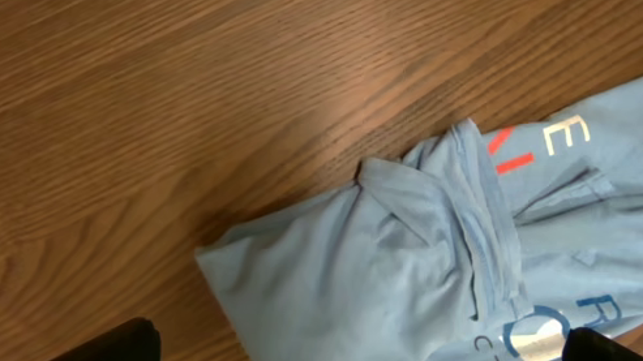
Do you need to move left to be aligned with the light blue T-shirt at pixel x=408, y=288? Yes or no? No.
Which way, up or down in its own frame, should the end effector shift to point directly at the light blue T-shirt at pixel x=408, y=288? Down.
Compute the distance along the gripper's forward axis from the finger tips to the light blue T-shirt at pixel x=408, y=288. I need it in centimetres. 18.4 centimetres.
